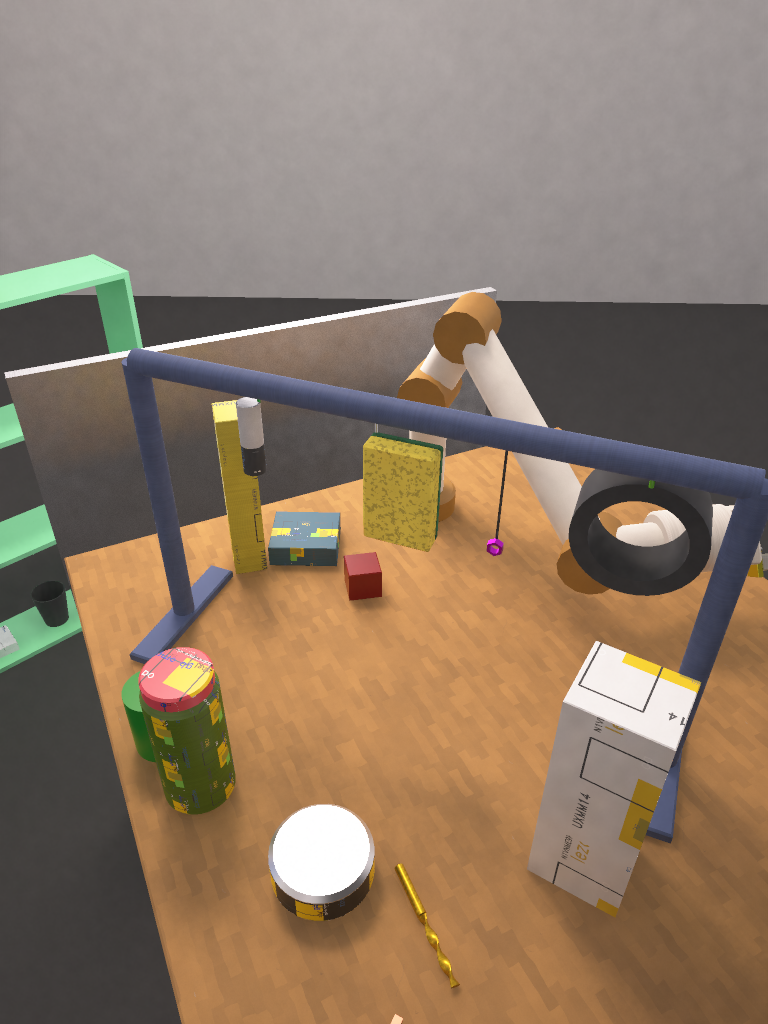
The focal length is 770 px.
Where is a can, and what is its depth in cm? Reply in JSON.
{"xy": [321, 862], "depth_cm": 60.4}
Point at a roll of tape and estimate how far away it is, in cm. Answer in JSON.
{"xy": [640, 561], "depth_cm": 63.8}
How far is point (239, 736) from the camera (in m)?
0.74
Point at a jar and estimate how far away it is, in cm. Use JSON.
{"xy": [187, 729], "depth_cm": 60.4}
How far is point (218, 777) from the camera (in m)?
0.66
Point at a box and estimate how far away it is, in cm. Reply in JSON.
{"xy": [305, 539], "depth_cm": 95.0}
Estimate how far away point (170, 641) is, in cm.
83.1
